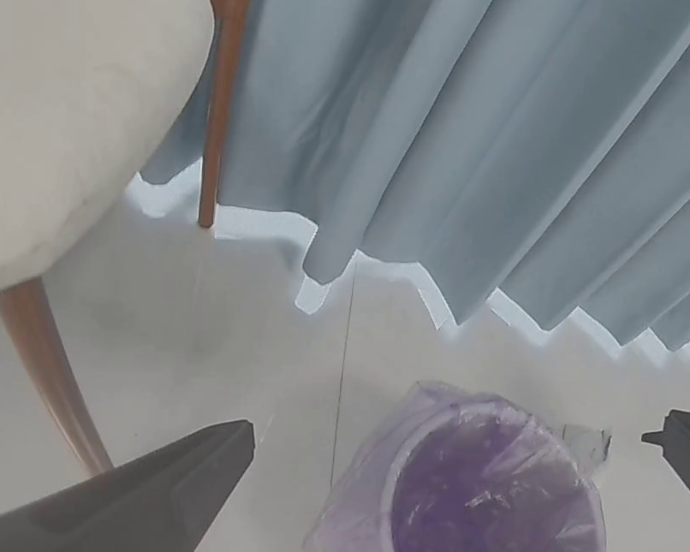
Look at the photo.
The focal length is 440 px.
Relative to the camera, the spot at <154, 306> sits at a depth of twenty-five inches.
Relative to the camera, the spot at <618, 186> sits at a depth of twenty-three inches.
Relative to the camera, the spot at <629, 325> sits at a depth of thirty-one inches.
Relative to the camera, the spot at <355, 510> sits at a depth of fifteen inches.
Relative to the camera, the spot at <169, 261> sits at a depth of twenty-seven inches.
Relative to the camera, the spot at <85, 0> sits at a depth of ten inches.
